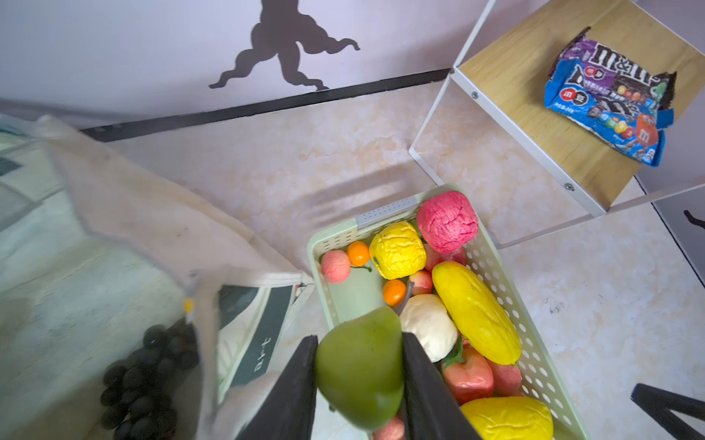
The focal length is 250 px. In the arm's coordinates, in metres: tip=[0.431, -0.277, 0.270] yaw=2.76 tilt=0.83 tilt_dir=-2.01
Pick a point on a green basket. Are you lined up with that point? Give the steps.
Green basket: pixel (351, 298)
Where the gripper would land if lowered straight down: (354, 351)
Error right in the image ~ 0.013 m
Error up in the image ~ 0.027 m
Image right, in the arm's axes = (cos(yaw), sin(yaw)) = (cos(2.76), sin(2.76)) = (-0.928, 0.372)
Image up, in the arm's axes = (-sin(yaw), cos(yaw)) = (-0.372, -0.928)
Move = error right * image right + error up * image up = 0.013 * (-0.928, 0.372) + 0.027 * (-0.372, -0.928) = (-0.022, -0.020) m
New position = tip + move = (0.431, -0.277) + (-0.022, -0.020) = (0.409, -0.297) m
Distance to move = sqrt((-0.022)**2 + (-0.020)**2) = 0.030 m
Lined up (within 0.02 m)? 0.030 >= 0.02, so no
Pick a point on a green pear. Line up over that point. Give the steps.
Green pear: pixel (358, 353)
Where the gripper would land if lowered straight down: (354, 351)
Error right in the image ~ -0.001 m
Error up in the image ~ 0.002 m
Image right, in the arm's axes = (cos(yaw), sin(yaw)) = (cos(2.76), sin(2.76)) = (-0.928, 0.372)
Image up, in the arm's axes = (-sin(yaw), cos(yaw)) = (-0.372, -0.928)
Move = error right * image right + error up * image up = -0.001 * (-0.928, 0.372) + 0.002 * (-0.372, -0.928) = (0.000, -0.002) m
New position = tip + move = (0.431, -0.277) + (0.000, -0.002) = (0.431, -0.279) m
Distance to move = sqrt(0.000**2 + (-0.002)**2) = 0.002 m
Lined up already (within 0.02 m)? 0.002 < 0.02, so yes
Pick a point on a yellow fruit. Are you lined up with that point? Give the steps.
Yellow fruit: pixel (478, 315)
Where the gripper would land if lowered straight down: (354, 351)
Error right in the image ~ 0.146 m
Error up in the image ~ 0.008 m
Image right, in the arm's axes = (cos(yaw), sin(yaw)) = (cos(2.76), sin(2.76)) = (-0.928, 0.372)
Image up, in the arm's axes = (-sin(yaw), cos(yaw)) = (-0.372, -0.928)
Move = error right * image right + error up * image up = 0.146 * (-0.928, 0.372) + 0.008 * (-0.372, -0.928) = (-0.138, 0.047) m
New position = tip + move = (0.431, -0.277) + (-0.138, 0.047) = (0.293, -0.230) m
Distance to move = sqrt((-0.138)**2 + 0.047**2) = 0.146 m
Lined up (within 0.02 m)? 0.146 >= 0.02, so no
